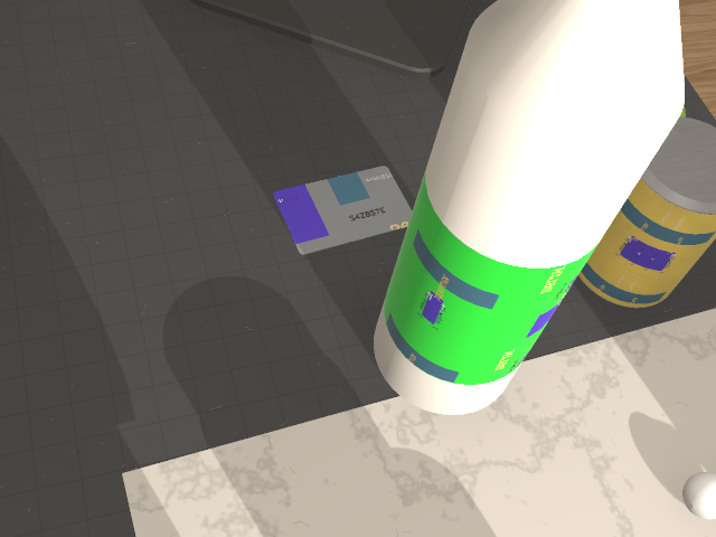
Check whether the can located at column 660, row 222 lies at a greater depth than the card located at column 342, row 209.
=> No
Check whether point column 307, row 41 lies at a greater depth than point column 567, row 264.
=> Yes
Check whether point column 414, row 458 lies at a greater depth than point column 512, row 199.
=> Yes
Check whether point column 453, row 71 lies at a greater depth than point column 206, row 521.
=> Yes
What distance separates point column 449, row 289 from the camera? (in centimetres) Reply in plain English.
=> It's about 40.4 centimeters away.
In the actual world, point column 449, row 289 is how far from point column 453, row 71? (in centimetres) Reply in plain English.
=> It comes to 31.3 centimeters.
